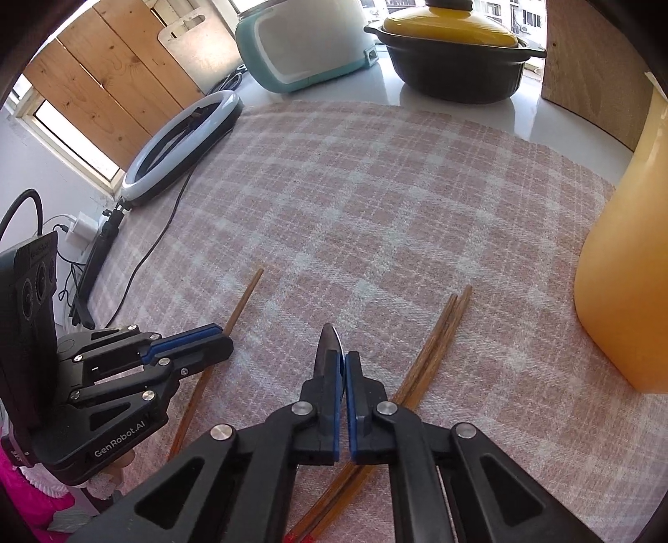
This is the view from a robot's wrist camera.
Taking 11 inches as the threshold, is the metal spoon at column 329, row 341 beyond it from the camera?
No

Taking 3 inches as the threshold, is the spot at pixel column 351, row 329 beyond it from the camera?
Yes

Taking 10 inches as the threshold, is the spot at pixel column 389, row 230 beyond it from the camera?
No

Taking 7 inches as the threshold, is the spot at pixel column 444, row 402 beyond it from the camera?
No

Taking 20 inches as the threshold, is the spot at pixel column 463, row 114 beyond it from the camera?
No

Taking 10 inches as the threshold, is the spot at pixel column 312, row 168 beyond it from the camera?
No

